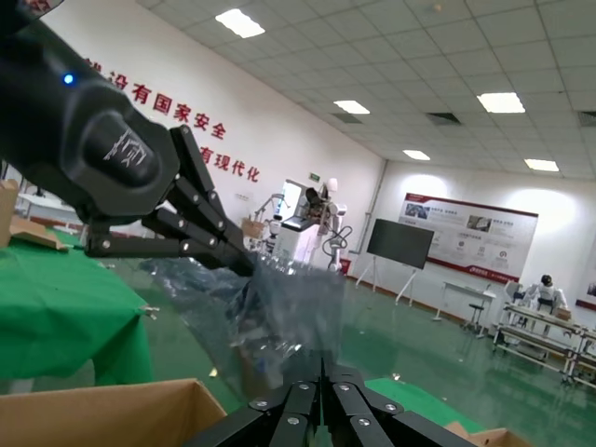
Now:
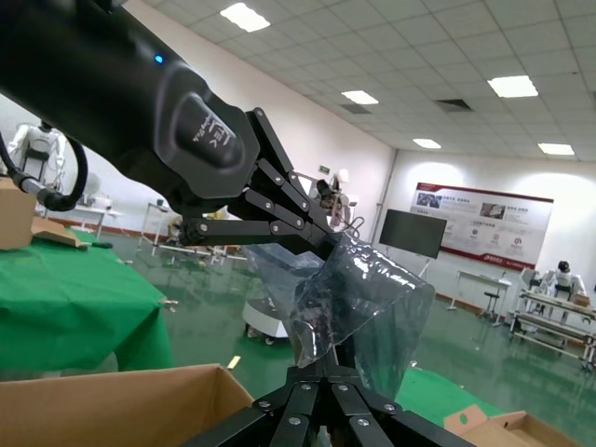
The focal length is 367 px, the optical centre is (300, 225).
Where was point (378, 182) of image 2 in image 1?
[367, 192]
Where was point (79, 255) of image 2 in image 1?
[59, 258]
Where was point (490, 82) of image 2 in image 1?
[479, 97]
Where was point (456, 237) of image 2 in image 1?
[443, 248]
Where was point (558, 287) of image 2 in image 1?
[540, 300]
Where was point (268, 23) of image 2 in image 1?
[263, 30]
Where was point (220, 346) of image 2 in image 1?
[202, 354]
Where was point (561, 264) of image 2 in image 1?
[544, 277]
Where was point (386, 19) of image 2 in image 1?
[379, 31]
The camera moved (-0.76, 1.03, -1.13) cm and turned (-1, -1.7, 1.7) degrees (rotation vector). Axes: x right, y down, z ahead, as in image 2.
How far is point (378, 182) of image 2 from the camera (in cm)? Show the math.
In image 1: (367, 192)
Lens distortion: small
Without the rotation = (367, 192) rotated by (1, 1.7, -1.7) degrees = (377, 183)
Disparity in x = 377 − 378 = -1 px, too small to triangulate
Depth ≈ 1054.9 cm
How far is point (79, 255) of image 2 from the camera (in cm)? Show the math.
In image 1: (59, 258)
Lens distortion: small
Without the rotation = (59, 258) rotated by (1, 1.7, -1.7) degrees = (76, 258)
Disparity in x = 76 − 79 = -3 px, too small to triangulate
Depth ≈ 156.3 cm
